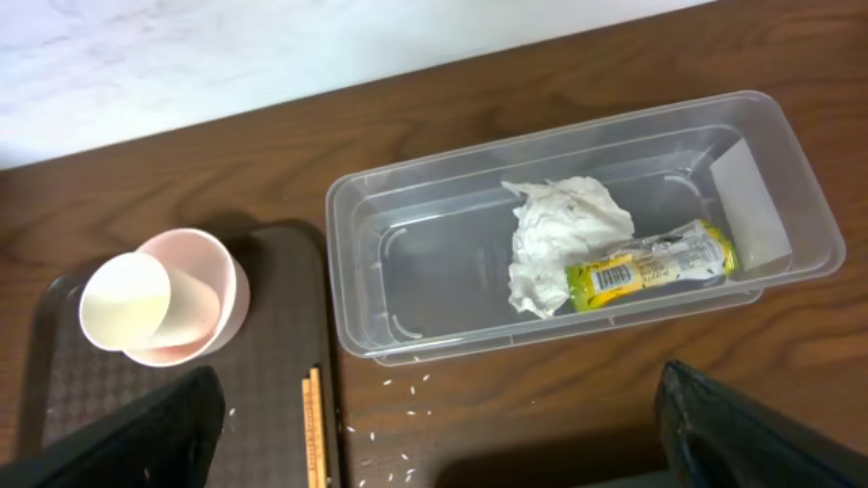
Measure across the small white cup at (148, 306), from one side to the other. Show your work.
Actual span ~ 7.2 cm
Opposite edges: (145, 254), (152, 346)
Apparent span = sqrt((152 - 145)**2 + (346 - 254)**2) = 92 px
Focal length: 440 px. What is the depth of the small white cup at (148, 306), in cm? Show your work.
Depth = focal length * actual span / apparent span = 440 * 7.2 / 92 = 34.4 cm
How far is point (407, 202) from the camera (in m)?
0.38
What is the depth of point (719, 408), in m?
0.07
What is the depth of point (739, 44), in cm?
42.2
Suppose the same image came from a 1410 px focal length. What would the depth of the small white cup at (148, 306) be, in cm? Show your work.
Depth = focal length * actual span / apparent span = 1410 * 7.2 / 92 = 110.3 cm
